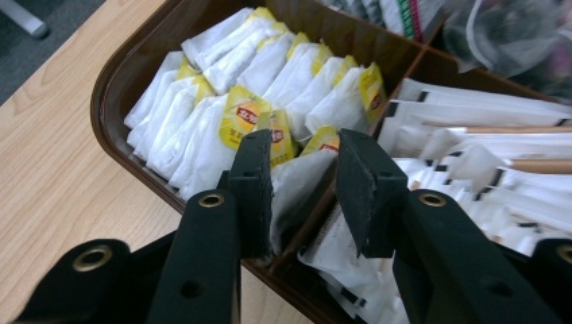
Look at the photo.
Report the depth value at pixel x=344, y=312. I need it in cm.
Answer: Around 12.0 cm.
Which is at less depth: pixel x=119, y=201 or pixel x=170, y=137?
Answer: Pixel x=170, y=137.
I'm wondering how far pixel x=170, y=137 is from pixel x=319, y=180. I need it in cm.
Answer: Around 8.3 cm.
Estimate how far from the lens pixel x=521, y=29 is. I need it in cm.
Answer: Around 12.1 cm.
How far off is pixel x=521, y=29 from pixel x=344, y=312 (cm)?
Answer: Around 13.8 cm.
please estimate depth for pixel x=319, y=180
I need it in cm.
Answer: Around 14.1 cm.
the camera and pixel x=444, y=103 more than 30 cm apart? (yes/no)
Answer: No.
